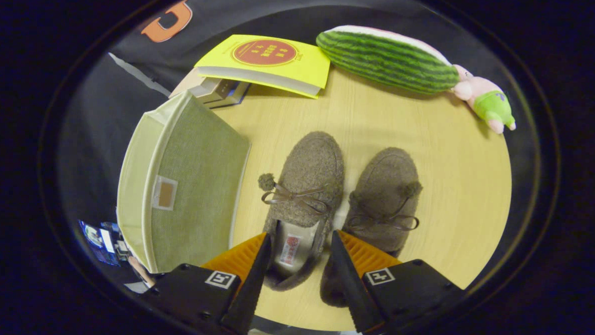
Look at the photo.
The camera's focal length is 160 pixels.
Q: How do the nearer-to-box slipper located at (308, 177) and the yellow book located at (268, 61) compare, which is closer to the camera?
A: The nearer-to-box slipper.
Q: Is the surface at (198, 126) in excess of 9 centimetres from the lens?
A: Yes.
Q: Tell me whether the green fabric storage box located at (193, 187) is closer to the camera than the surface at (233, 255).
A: No.
